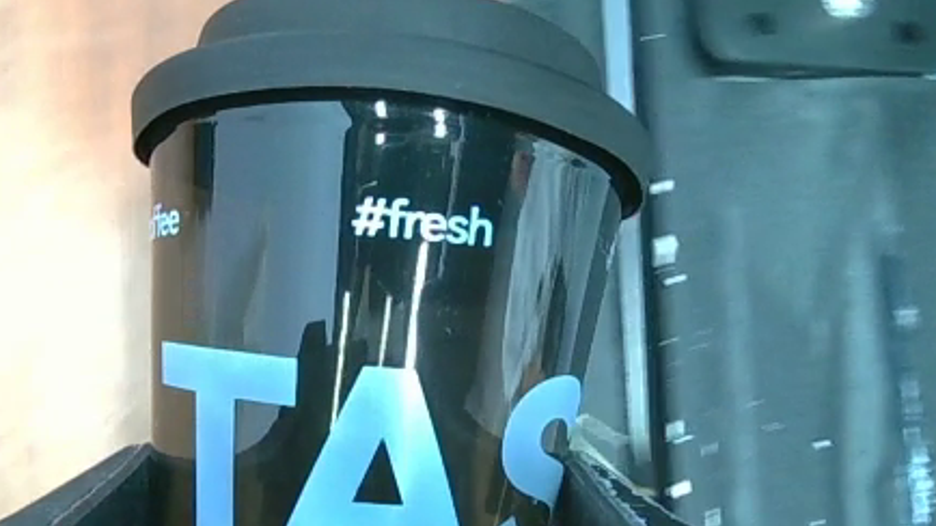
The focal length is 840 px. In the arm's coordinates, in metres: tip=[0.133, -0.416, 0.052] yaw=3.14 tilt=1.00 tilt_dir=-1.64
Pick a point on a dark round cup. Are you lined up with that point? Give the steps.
Dark round cup: at (393, 162)
Spot straight below the gripper: (357, 468)
Gap right in the picture ≈ 0.001 m
Gap up in the picture ≈ 0.039 m
Picture right, in the arm's axes = (cos(yaw), sin(yaw)) = (cos(3.14), sin(3.14)) = (-1.000, 0.002)
Picture up, in the arm's axes = (-sin(yaw), cos(yaw)) = (-0.002, -1.000)
Move = gap right × picture right + gap up × picture up = 0.001 × (-1.000, 0.002) + 0.039 × (-0.002, -1.000) = (-0.001, -0.039) m
New position = tip + move = (0.133, -0.416) + (-0.001, -0.039) = (0.132, -0.455) m
Distance to move = √((-0.001)² + (-0.039)²) = 0.039 m
Lined up (within 0.02 m)? 0.039 ≥ 0.02, so no
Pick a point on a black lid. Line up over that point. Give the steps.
Black lid: at (343, 33)
Spot straight below the gripper: (357, 468)
Gap right in the picture ≈ -0.006 m
Gap up in the picture ≈ 0.054 m
Picture right, in the arm's axes = (cos(yaw), sin(yaw)) = (cos(3.14), sin(3.14)) = (-1.000, 0.002)
Picture up, in the arm's axes = (-sin(yaw), cos(yaw)) = (-0.002, -1.000)
Move = gap right × picture right + gap up × picture up = -0.006 × (-1.000, 0.002) + 0.054 × (-0.002, -1.000) = (0.006, -0.054) m
New position = tip + move = (0.133, -0.416) + (0.006, -0.054) = (0.139, -0.470) m
Distance to move = √(0.006² + (-0.054)²) = 0.054 m
Already lined up (within 0.02 m)? 0.054 ≥ 0.02, so no
